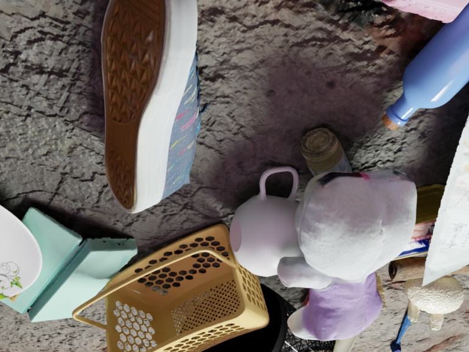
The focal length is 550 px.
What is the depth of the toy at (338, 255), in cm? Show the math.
Opposite edges: (377, 170), (319, 340)
Real size ≈ 18.3 cm
Size in pixels = sqrt((377 - 319)^2 + (340 - 170)^2) = 180 px
Distance = focal length * real size / size in pixels = 550 * 18.3 / 180 = 55.9 cm
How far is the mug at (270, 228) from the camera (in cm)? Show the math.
Opposite edges: (267, 169), (272, 276)
Real size ≈ 11.6 cm
Size in pixels = sqrt((272 - 267)^2 + (276 - 169)^2) = 107 px
Distance = focal length * real size / size in pixels = 550 * 11.6 / 107 = 59.6 cm
